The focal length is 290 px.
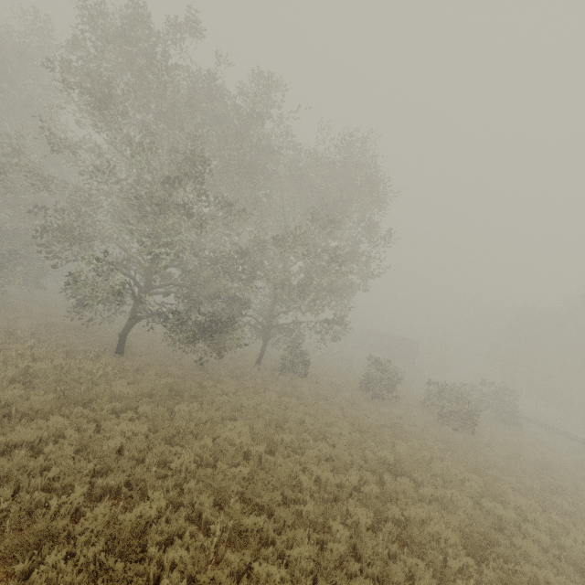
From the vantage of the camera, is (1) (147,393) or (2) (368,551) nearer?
(2) (368,551)

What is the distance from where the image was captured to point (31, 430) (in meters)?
7.77

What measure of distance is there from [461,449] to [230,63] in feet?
71.3

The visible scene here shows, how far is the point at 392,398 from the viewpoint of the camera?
22.6 meters

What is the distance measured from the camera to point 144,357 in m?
16.5

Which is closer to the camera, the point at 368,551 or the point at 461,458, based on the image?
the point at 368,551

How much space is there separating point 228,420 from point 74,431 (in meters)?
5.41

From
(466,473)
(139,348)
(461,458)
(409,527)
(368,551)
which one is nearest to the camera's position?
(368,551)

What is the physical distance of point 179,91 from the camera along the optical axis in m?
11.9

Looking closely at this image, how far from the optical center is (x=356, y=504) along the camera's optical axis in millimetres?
8047

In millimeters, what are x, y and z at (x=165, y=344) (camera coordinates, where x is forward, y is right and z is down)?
(22250, -9630, 3929)

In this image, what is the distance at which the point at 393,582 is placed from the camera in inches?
219

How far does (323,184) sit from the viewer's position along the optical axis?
18094mm

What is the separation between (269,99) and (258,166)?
3.24 metres

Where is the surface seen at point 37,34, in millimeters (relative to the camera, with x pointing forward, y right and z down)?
(18766, -16391, -16567)

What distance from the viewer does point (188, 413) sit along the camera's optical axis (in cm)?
1049

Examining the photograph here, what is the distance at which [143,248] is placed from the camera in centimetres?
1220

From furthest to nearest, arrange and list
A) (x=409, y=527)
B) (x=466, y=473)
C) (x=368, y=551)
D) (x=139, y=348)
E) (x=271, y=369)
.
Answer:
(x=271, y=369) → (x=139, y=348) → (x=466, y=473) → (x=409, y=527) → (x=368, y=551)

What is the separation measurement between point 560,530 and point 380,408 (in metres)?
9.96

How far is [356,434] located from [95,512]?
10177 mm

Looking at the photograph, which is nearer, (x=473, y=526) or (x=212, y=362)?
(x=473, y=526)

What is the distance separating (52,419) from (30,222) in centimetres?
2111

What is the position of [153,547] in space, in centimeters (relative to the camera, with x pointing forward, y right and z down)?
(514, -245, 449)
